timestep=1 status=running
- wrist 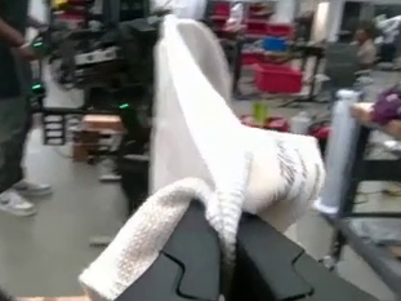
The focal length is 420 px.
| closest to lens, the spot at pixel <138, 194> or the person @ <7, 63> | The spot at pixel <138, 194> |
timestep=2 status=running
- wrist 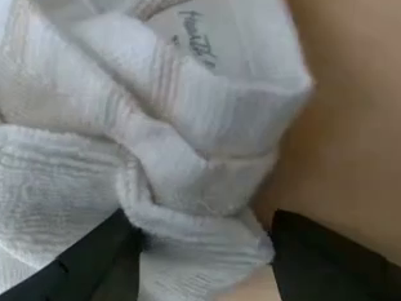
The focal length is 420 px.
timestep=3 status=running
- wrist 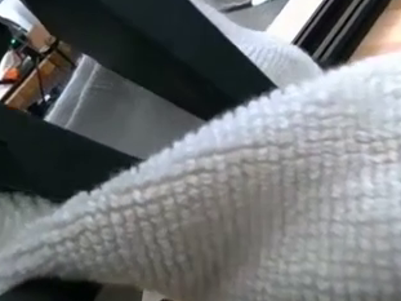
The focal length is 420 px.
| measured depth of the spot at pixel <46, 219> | 0.06 m |
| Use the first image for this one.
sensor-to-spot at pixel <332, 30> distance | 5.26 m |
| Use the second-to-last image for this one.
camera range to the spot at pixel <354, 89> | 0.08 m |
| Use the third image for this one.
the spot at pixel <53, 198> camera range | 0.07 m |
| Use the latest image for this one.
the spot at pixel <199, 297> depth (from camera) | 0.06 m |
